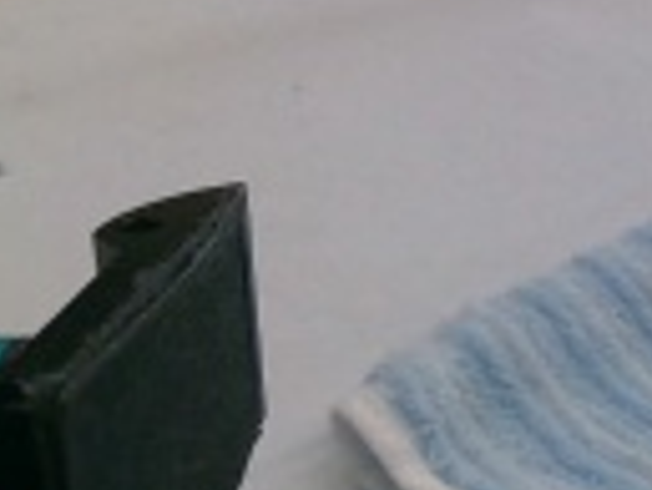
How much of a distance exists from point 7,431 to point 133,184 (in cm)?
20.7

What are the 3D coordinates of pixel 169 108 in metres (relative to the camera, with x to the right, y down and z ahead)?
(-0.040, -0.037, 0.303)

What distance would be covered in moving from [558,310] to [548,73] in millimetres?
123

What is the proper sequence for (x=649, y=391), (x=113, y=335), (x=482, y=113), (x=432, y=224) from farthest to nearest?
(x=482, y=113), (x=432, y=224), (x=649, y=391), (x=113, y=335)

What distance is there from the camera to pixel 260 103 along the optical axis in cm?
30.8

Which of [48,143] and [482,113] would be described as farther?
[482,113]

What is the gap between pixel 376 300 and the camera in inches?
9.58

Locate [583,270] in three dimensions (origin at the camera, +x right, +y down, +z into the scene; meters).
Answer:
(0.058, 0.006, 0.242)

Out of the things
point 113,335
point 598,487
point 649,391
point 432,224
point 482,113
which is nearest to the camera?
point 113,335

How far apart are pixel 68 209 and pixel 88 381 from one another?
196 millimetres

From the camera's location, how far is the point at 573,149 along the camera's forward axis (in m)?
0.30

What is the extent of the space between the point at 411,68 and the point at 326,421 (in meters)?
0.15

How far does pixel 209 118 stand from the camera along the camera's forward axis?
0.30m

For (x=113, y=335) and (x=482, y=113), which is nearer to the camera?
(x=113, y=335)

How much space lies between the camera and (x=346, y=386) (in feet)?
0.73

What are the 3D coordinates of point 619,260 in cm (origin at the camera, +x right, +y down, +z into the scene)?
(6.8, 0.4, 24.6)

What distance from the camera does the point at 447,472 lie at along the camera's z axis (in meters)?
0.20

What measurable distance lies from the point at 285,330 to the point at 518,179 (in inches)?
3.34

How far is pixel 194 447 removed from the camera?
89mm

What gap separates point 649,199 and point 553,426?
0.307ft

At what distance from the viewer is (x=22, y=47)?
0.33m

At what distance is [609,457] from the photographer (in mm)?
207

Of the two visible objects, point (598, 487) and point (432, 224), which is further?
point (432, 224)
